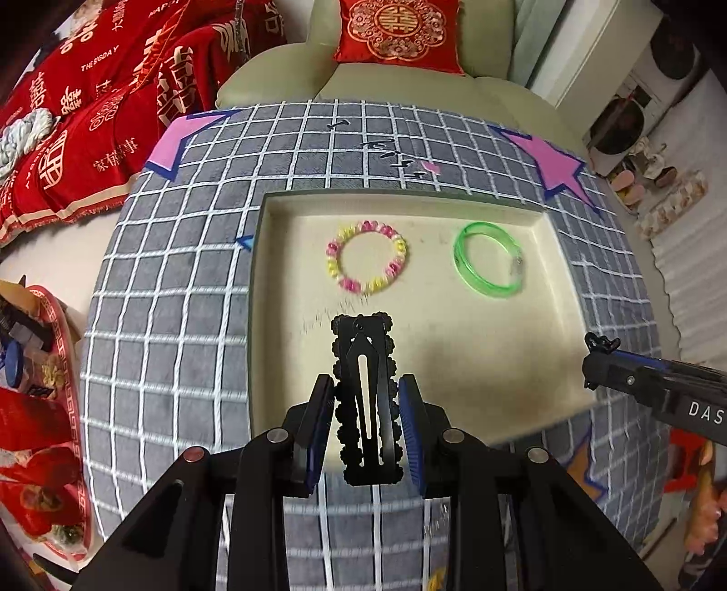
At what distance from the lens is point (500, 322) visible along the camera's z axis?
0.230 m

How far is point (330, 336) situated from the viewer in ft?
0.685

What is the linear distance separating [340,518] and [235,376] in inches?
5.24

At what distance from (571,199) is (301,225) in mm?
396

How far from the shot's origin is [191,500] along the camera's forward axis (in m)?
0.046

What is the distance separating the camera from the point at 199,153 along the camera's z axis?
26.7cm

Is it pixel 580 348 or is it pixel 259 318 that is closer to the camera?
pixel 259 318

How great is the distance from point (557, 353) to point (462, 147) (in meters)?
0.283

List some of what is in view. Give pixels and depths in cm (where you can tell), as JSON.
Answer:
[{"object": "black scalloped snap hair clip", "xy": [365, 390], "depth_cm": 11.9}, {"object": "grey checked cloth", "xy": [181, 296], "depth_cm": 20.7}, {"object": "green bangle", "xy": [489, 259]}, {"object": "cream tray", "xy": [272, 291], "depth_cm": 21.4}]

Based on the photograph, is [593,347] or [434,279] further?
[434,279]

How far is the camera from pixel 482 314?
0.230 metres

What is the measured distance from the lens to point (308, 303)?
21.5cm

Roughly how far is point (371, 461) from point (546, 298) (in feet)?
0.805

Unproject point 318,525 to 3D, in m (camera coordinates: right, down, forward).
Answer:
(-0.036, 0.159, 0.161)

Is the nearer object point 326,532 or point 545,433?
point 326,532

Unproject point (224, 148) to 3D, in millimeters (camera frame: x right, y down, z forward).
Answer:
(-176, -201, 271)

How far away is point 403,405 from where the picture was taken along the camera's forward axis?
0.328 ft

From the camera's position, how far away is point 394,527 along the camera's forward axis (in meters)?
0.166
